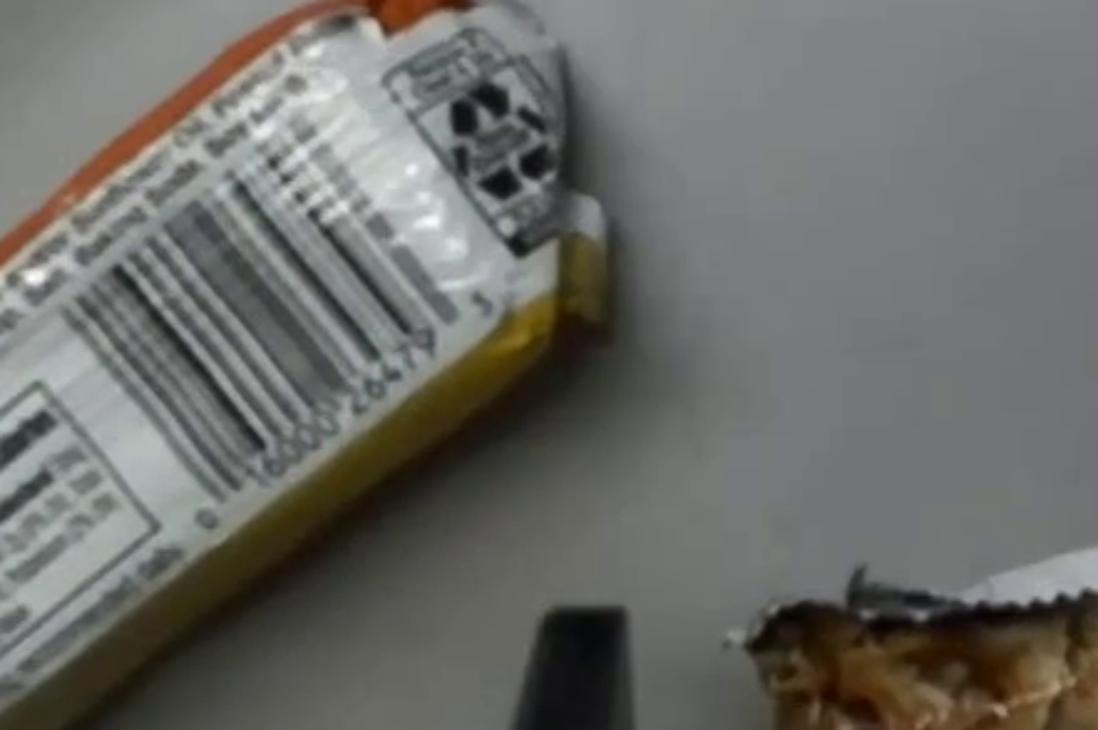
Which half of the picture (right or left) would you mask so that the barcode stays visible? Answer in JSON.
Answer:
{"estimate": "right"}
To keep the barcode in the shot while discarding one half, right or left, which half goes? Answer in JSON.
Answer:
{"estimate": "right"}
